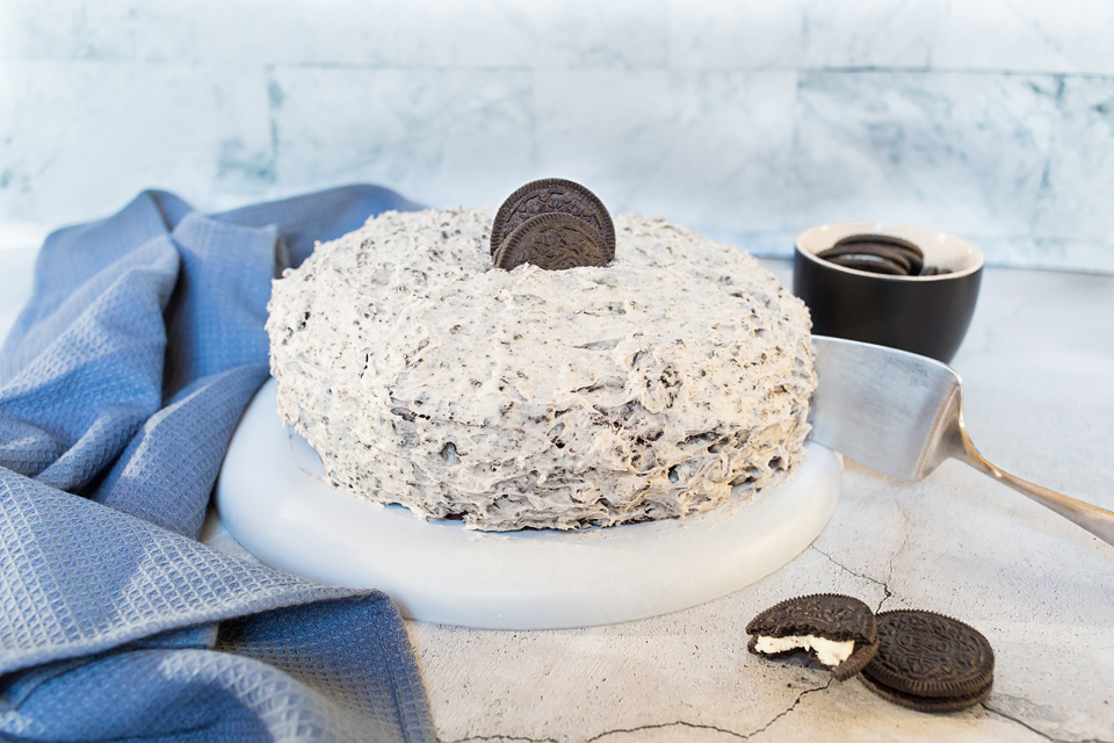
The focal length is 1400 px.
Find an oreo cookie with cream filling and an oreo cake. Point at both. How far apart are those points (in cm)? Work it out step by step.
Oreo cookie with cream filling: at (930, 662), depth ≈ 46.4 cm
Oreo cake: at (541, 372), depth ≈ 48.9 cm
Difference across the image ≈ 16.1 cm
Depth difference = 48.9 − 46.4 = 2.5 cm
Straight-line distance = √(difference across the image² + depth difference²) = √(16.1² + 2.5²) = 16.3 cm
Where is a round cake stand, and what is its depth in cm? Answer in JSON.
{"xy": [505, 561], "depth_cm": 50.1}
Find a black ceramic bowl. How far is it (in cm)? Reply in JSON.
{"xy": [890, 296], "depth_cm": 62.1}
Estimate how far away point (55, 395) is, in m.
0.590
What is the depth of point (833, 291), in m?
0.634
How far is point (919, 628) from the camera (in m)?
0.479
